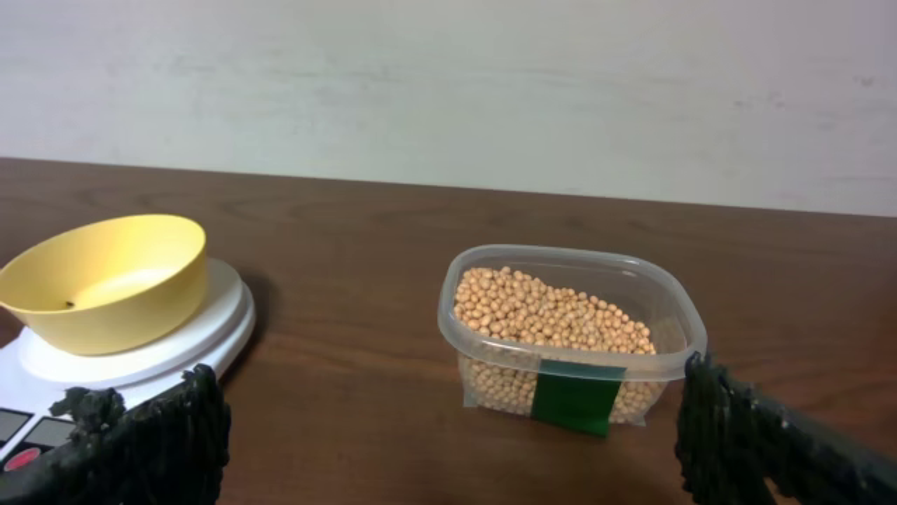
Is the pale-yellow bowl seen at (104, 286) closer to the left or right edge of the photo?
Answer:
Left
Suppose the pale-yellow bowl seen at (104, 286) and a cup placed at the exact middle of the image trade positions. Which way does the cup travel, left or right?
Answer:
Left
